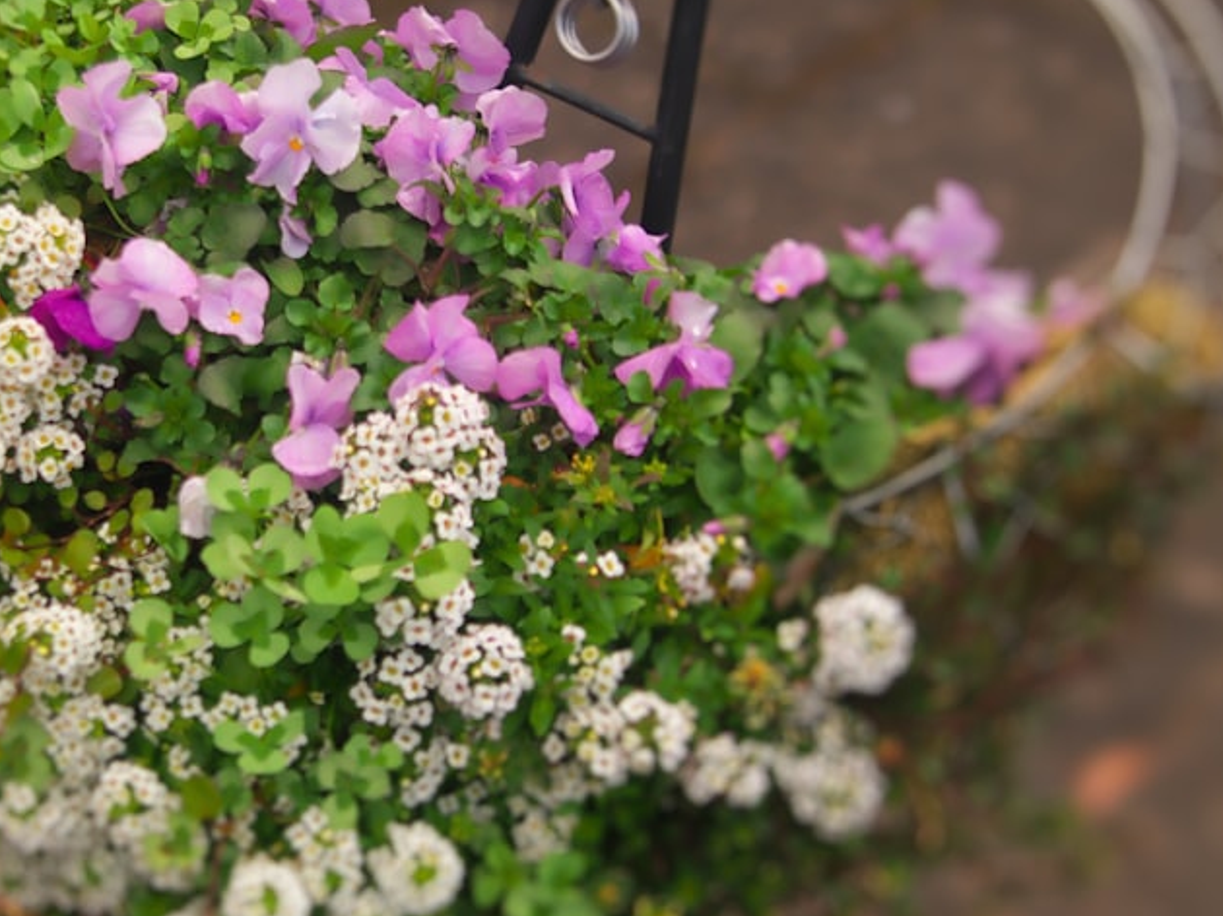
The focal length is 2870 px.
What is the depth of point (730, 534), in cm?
73.3
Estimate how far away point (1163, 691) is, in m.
1.214
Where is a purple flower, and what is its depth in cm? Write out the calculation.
Position in the image: (299, 129)
Edges: (286, 200), (313, 63)
Size in pixels = sqrt((313 - 286)**2 + (200 - 63)**2) = 140 px
Physical size ~ 3.4 cm
Depth = focal length * physical size / size in pixels = 2870 * 3.4 / 140 = 69.7 cm
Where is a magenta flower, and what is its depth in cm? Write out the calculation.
Position in the image: (109, 123)
Edges: (98, 66), (123, 195)
Size in pixels = sqrt((123 - 98)**2 + (195 - 66)**2) = 131 px
Physical size ~ 3.1 cm
Depth = focal length * physical size / size in pixels = 2870 * 3.1 / 131 = 67.9 cm
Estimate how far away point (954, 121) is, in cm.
130.6
